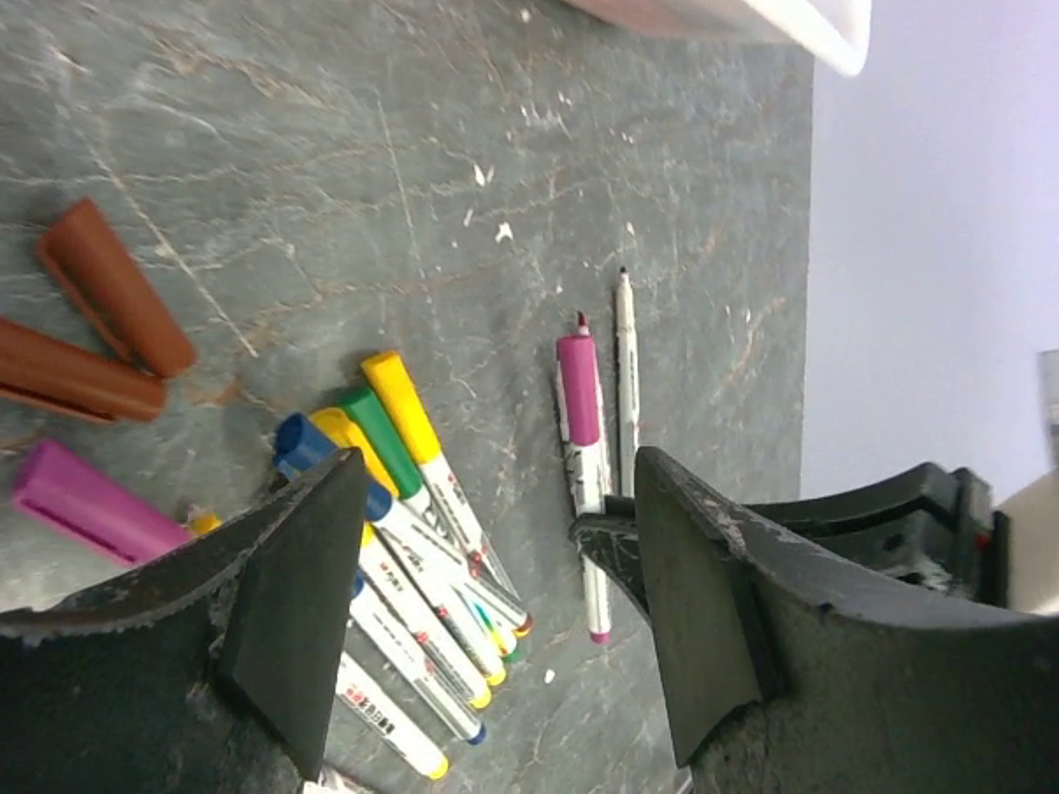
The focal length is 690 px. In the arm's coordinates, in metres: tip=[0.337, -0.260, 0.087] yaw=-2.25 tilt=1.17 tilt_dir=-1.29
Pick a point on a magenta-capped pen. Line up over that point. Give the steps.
Magenta-capped pen: at (62, 490)
Spot straight below the gripper: (283, 437)
Error right in the picture ≈ -0.061 m
Error up in the picture ≈ -0.004 m
Picture right, in the arm's axes = (cos(yaw), sin(yaw)) = (cos(-2.25), sin(-2.25)) = (-0.628, -0.778)
Picture up, in the arm's axes = (-sin(yaw), cos(yaw)) = (0.778, -0.628)
Move = error right × picture right + error up × picture up = -0.061 × (-0.628, -0.778) + (-0.004) × (0.778, -0.628) = (0.035, 0.050) m
Target = tip + move = (0.337, -0.260) + (0.035, 0.050) = (0.372, -0.210) m
Distance to move = √(0.035² + 0.050²) = 0.061 m
Lined up to begin with (within 0.02 m)? 0.061 ≥ 0.02, so no
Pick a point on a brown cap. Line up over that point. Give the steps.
Brown cap: at (81, 250)
Spot straight below the gripper: (283, 437)
Error right in the picture ≈ -0.057 m
Error up in the picture ≈ 0.045 m
Picture right, in the arm's axes = (cos(yaw), sin(yaw)) = (cos(-2.25), sin(-2.25)) = (-0.628, -0.778)
Picture up, in the arm's axes = (-sin(yaw), cos(yaw)) = (0.778, -0.628)
Move = error right × picture right + error up × picture up = -0.057 × (-0.628, -0.778) + 0.045 × (0.778, -0.628) = (0.071, 0.016) m
Target = tip + move = (0.337, -0.260) + (0.071, 0.016) = (0.408, -0.244) m
Distance to move = √(0.071² + 0.016²) = 0.073 m
Lined up to begin with (within 0.02 m)? 0.073 ≥ 0.02, so no
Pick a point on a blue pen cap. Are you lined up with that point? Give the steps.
Blue pen cap: at (304, 447)
Spot straight below the gripper: (283, 437)
Error right in the picture ≈ -0.010 m (measured in the arm's xy plane; from this camera angle, the point appears right of the landing spot)
Error up in the picture ≈ 0.000 m
Picture right, in the arm's axes = (cos(yaw), sin(yaw)) = (cos(-2.25), sin(-2.25)) = (-0.628, -0.778)
Picture up, in the arm's axes = (-sin(yaw), cos(yaw)) = (0.778, -0.628)
Move = error right × picture right + error up × picture up = -0.010 × (-0.628, -0.778) + 0.000 × (0.778, -0.628) = (0.006, 0.008) m
Target = tip + move = (0.337, -0.260) + (0.006, 0.008) = (0.343, -0.252) m
Distance to move = √(0.006² + 0.008²) = 0.010 m
Lined up (within 0.02 m)? 0.010 < 0.02, so yes
